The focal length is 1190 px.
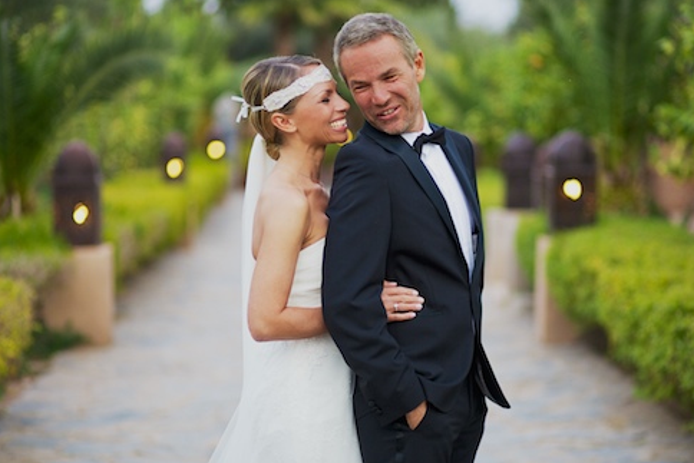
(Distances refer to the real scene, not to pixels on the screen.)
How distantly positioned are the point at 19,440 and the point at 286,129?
4.01m

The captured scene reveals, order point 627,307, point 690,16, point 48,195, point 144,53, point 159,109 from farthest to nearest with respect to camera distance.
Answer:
1. point 159,109
2. point 48,195
3. point 144,53
4. point 690,16
5. point 627,307

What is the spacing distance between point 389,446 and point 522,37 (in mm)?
11919

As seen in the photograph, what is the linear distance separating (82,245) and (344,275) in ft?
22.4

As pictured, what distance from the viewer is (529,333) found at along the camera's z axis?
1018 cm

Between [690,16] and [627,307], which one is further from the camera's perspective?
[690,16]

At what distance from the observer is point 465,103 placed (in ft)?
70.0

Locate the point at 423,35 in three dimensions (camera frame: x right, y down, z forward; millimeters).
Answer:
(1851, -4739, 28621)

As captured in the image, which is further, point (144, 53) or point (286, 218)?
point (144, 53)

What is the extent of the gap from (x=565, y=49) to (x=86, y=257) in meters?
4.86

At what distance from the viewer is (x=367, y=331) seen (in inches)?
120

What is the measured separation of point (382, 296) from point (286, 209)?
359 mm

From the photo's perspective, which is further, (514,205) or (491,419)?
(514,205)

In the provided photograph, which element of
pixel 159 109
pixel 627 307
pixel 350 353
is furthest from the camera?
pixel 159 109

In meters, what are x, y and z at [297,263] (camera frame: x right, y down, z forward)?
(-0.14, 0.09, 3.33)

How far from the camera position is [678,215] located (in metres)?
17.5

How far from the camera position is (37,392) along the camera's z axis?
7.96 metres

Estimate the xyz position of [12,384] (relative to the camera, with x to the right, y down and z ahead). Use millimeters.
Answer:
(-2284, 1047, 8116)

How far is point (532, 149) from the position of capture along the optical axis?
1196 centimetres

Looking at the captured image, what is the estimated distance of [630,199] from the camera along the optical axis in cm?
1125

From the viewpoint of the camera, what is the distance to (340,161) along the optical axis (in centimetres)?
317

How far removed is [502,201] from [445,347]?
10.9m

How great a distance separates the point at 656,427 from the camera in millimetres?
6973
